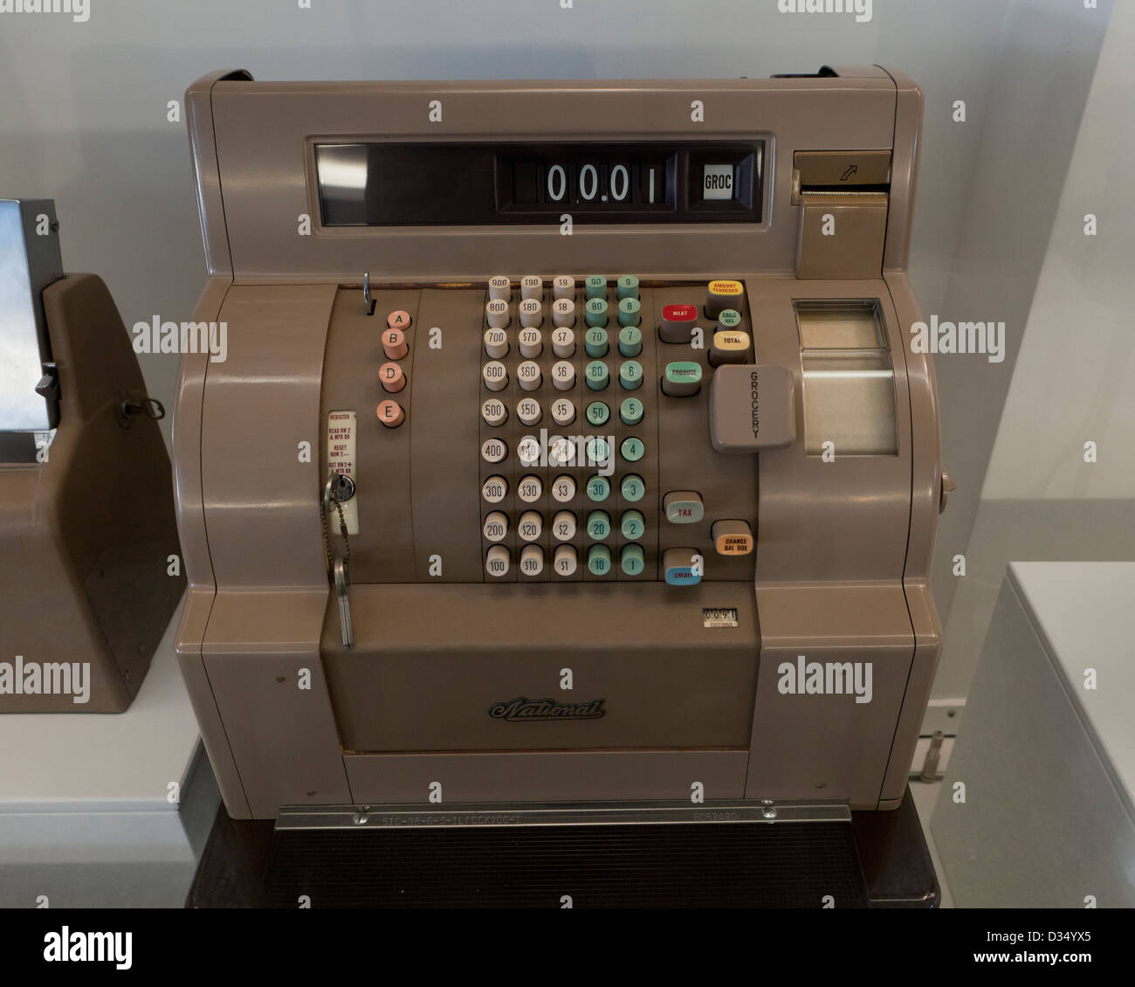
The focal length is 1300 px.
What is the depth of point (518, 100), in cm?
76.1
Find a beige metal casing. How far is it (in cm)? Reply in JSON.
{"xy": [429, 511], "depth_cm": 74.4}
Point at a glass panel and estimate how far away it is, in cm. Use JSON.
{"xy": [849, 402], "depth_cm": 74.9}
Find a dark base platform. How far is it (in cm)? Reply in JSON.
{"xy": [572, 862], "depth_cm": 77.0}
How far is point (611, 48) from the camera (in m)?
0.965
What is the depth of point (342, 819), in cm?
79.2
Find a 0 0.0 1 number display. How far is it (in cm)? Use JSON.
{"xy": [590, 183], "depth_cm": 78.6}
